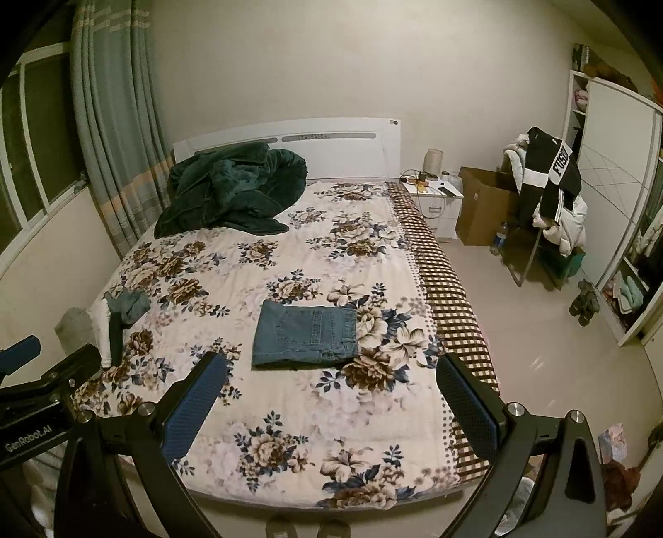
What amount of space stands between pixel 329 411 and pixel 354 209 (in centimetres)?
113.4

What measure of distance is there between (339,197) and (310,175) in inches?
18.49

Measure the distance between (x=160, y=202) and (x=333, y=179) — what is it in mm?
1391

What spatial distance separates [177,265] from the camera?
1.059 m

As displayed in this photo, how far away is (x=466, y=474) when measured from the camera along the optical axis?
471 millimetres

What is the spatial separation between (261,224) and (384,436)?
44.10 inches

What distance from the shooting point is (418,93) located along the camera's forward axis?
1.512 metres

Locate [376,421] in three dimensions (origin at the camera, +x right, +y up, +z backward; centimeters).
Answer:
(11.0, -37.2, -61.3)

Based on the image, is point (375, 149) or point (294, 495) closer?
point (294, 495)

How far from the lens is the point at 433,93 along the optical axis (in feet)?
4.937

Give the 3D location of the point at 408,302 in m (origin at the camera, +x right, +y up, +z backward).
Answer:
(0.264, -0.069, -0.901)

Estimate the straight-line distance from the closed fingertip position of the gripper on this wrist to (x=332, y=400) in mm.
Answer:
601

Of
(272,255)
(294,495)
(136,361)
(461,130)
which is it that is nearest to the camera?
(294,495)

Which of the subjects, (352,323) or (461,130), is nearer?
(352,323)

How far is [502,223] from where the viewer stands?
1893mm

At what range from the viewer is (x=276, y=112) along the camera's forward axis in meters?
1.560

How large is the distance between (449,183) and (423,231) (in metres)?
1.051

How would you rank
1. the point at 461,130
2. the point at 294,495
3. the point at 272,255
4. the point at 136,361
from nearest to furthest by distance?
the point at 294,495, the point at 136,361, the point at 272,255, the point at 461,130

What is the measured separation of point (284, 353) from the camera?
0.719m

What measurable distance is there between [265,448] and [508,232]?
2.388m

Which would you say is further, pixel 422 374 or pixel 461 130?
pixel 461 130

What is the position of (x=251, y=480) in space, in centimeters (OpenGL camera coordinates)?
(-21.9, -51.6, -50.0)

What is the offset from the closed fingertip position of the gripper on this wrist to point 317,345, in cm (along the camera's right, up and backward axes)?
(-5.5, -14.7, -61.6)

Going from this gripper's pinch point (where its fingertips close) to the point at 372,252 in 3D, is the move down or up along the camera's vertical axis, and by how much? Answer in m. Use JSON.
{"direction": "up", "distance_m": 0.176}

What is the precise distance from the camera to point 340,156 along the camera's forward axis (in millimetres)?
1784

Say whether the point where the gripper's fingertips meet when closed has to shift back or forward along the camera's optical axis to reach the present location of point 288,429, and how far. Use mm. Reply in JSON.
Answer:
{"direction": "forward", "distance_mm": 476}

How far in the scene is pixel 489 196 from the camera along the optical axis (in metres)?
1.724
